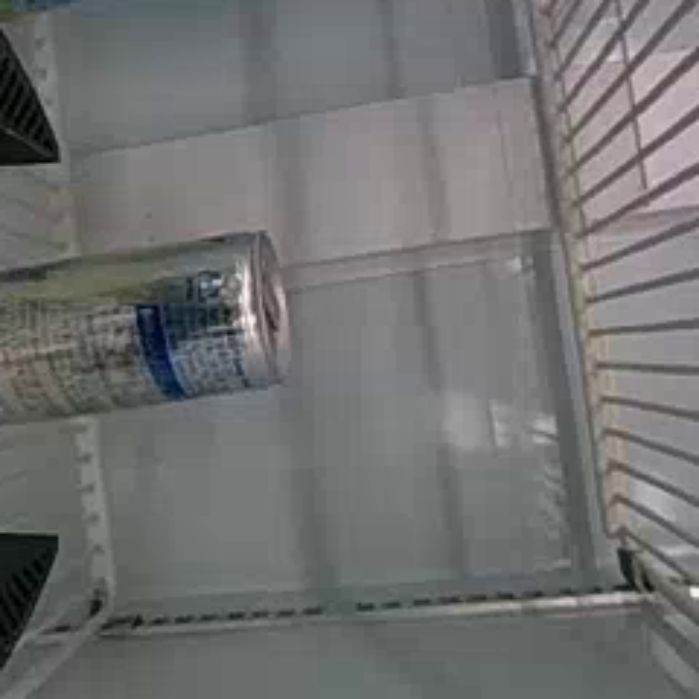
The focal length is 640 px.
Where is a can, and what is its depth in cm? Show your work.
Pixel: (85, 336)
Endpoints: (65, 259), (89, 412)
Apparent size = √((89 - 65)² + (412 - 259)²) = 155 px
True size ≈ 5.0 cm
Distance = focal length × true size / apparent size = 640 × 5.0 / 155 = 20.6 cm
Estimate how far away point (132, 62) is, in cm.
38.9
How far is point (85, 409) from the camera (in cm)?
20.6
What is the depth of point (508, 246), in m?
0.35
